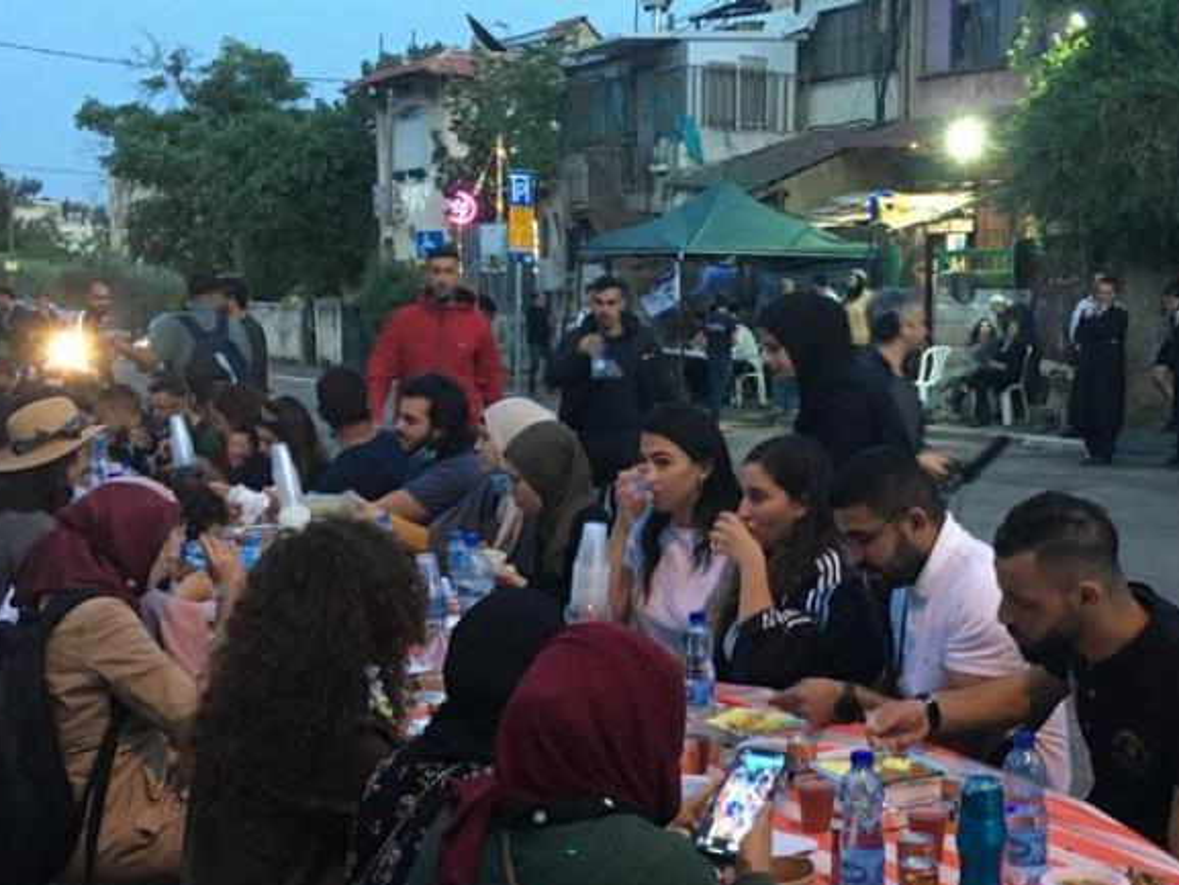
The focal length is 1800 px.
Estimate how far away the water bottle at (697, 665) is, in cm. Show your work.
Edge pixels: (698, 609), (699, 709)
True span ≈ 27.9 cm
Span in pixels = √((699 - 698)² + (709 - 609)²) = 100 px
Distance = focal length · true span / span in pixels = 1800 · 27.9 / 100 = 502.2 cm
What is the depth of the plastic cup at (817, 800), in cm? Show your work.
Edge pixels: (814, 772), (814, 837)
True span ≈ 13.5 cm
Span in pixels = 837 - 772 = 65 px
Distance = focal length · true span / span in pixels = 1800 · 13.5 / 65 = 373.8 cm
